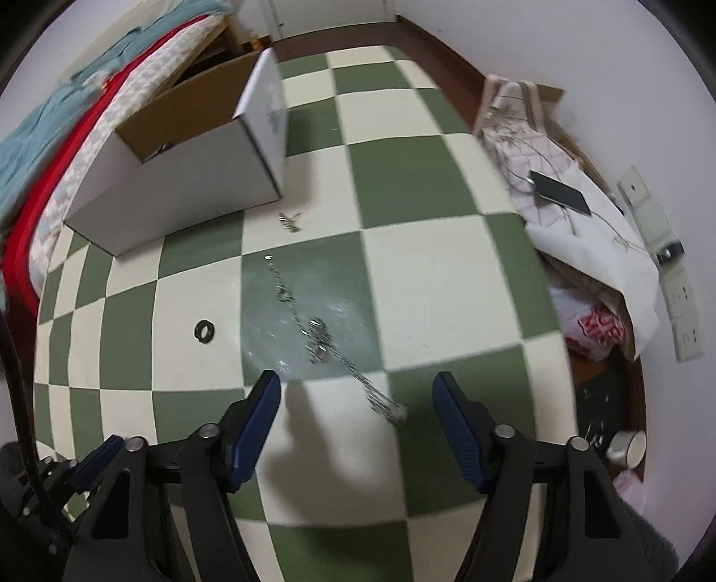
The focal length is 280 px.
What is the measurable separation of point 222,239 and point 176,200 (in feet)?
0.145

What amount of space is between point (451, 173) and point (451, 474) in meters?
0.184

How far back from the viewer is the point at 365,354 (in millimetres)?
137

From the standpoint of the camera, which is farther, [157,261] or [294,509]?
[157,261]

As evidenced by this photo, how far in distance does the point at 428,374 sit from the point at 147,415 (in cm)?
18.2

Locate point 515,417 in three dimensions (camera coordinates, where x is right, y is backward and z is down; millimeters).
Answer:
(83, -118, 59)

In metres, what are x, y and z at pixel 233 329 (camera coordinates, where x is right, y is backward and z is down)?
(-0.071, -0.148, 0.015)

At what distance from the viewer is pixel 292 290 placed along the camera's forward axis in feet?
0.497

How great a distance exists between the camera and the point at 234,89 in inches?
6.69

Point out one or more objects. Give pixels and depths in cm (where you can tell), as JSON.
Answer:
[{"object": "silver chain", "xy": [322, 338]}, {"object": "dark phone", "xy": [559, 193], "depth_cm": 42.0}, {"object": "white cardboard box", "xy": [188, 179], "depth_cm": 13.3}, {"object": "small silver earring", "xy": [290, 220], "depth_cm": 16.6}]

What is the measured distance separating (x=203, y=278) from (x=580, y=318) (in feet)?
1.963

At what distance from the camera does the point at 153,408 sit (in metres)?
0.138

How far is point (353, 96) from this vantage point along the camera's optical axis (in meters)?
0.206

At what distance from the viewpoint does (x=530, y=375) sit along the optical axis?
4.86 inches

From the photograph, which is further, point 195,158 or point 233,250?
point 233,250

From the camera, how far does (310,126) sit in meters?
0.196

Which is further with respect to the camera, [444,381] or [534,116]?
[534,116]

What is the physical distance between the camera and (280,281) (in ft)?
0.504
